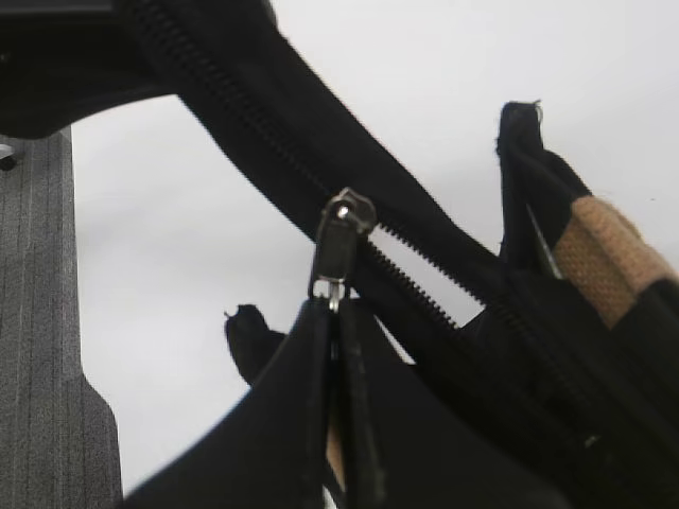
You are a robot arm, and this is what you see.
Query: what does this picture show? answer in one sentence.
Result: a close-up of a partly open black zipper with a shiny metal slider, with black and tan fabric around it and a pale surface behind.
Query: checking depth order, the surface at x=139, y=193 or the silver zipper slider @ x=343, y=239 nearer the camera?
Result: The silver zipper slider @ x=343, y=239, it seems.
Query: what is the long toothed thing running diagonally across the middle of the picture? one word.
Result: zipper
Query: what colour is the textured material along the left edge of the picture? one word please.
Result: grey
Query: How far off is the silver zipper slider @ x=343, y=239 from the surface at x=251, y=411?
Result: I get 1.9 in.
